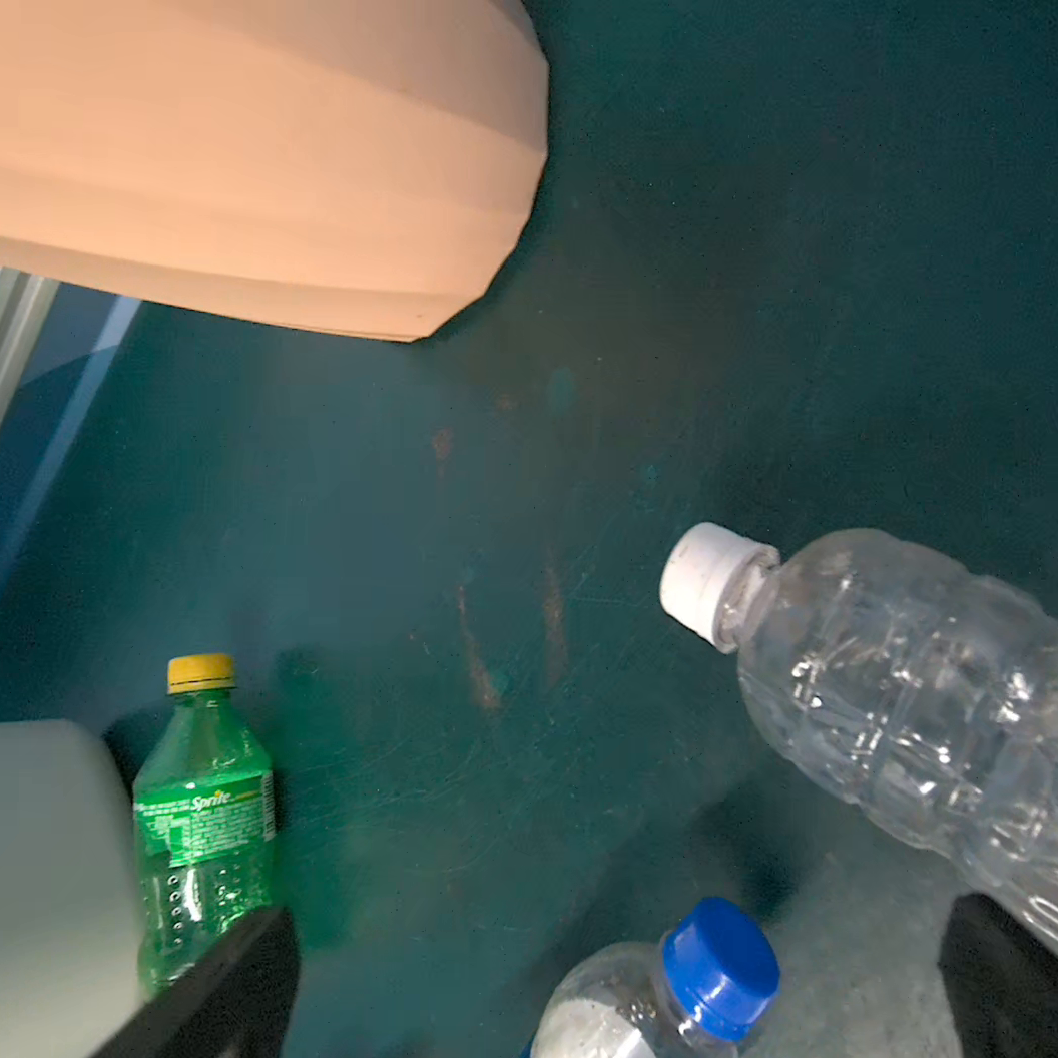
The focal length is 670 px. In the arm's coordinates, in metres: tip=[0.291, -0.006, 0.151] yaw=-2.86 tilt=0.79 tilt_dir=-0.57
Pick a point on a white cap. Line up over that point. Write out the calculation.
White cap: at (712, 553)
Going straight down, the gripper lands at: (839, 761)
Error right in the image ≈ -0.022 m
Error up in the image ≈ 0.060 m
Image right, in the arm's axes = (cos(yaw), sin(yaw)) = (cos(-2.86), sin(-2.86)) = (-0.961, -0.278)
Image up, in the arm's axes = (-sin(yaw), cos(yaw)) = (0.278, -0.961)
Move = error right · image right + error up · image up = -0.022 · (-0.961, -0.278) + 0.060 · (0.278, -0.961) = (0.038, -0.052) m
New position = tip + move = (0.291, -0.006) + (0.038, -0.052) = (0.329, -0.058) m
Length of the move = √(0.038² + (-0.052)²) = 0.064 m
Already lined up (within 0.02 m)? 0.064 ≥ 0.02, so no
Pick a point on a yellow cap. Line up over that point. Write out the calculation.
Yellow cap: at (191, 669)
Going straight down, the gripper lands at: (839, 761)
Error right in the image ≈ -0.311 m
Error up in the image ≈ 0.020 m
Image right, in the arm's axes = (cos(yaw), sin(yaw)) = (cos(-2.86), sin(-2.86)) = (-0.961, -0.278)
Image up, in the arm's axes = (-sin(yaw), cos(yaw)) = (0.278, -0.961)
Move = error right · image right + error up · image up = -0.311 · (-0.961, -0.278) + 0.020 · (0.278, -0.961) = (0.304, 0.067) m
New position = tip + move = (0.291, -0.006) + (0.304, 0.067) = (0.595, 0.061) m
Length of the move = √(0.304² + 0.067²) = 0.311 m
Already lined up (within 0.02 m)? 0.311 ≥ 0.02, so no
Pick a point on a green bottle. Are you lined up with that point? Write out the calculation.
Green bottle: at (205, 782)
Going straight down, the gripper lands at: (839, 761)
Error right in the image ≈ -0.290 m
Error up in the image ≈ -0.031 m
Image right, in the arm's axes = (cos(yaw), sin(yaw)) = (cos(-2.86), sin(-2.86)) = (-0.961, -0.278)
Image up, in the arm's axes = (-sin(yaw), cos(yaw)) = (0.278, -0.961)
Move = error right · image right + error up · image up = -0.290 · (-0.961, -0.278) + (-0.031) · (0.278, -0.961) = (0.270, 0.110) m
New position = tip + move = (0.291, -0.006) + (0.270, 0.110) = (0.561, 0.104) m
Length of the move = √(0.270² + 0.110²) = 0.292 m
Lined up (within 0.02 m)? 0.292 ≥ 0.02, so no
